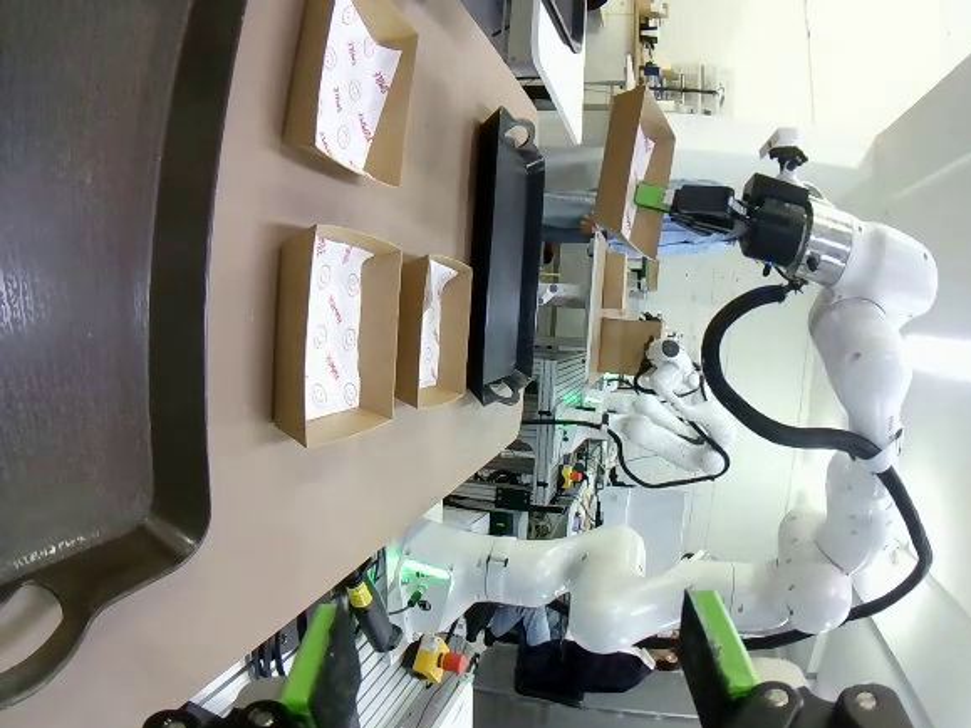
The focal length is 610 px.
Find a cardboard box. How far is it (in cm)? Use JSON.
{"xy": [304, 252], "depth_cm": 35.7}
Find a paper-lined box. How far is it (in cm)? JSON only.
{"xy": [353, 79], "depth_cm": 40.7}
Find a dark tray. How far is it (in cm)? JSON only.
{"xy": [113, 88], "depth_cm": 20.1}
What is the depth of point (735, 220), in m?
0.578
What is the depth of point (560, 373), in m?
2.635
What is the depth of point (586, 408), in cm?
283.9
